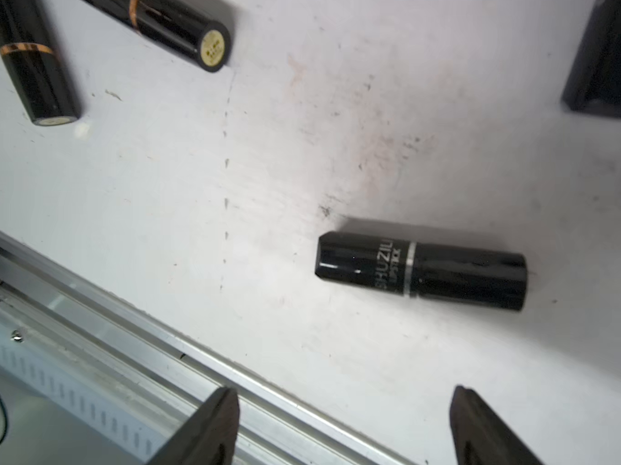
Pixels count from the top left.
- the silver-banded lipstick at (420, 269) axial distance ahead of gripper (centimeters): 3.1
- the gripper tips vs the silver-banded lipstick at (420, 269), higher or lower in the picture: lower
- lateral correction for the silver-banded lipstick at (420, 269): right
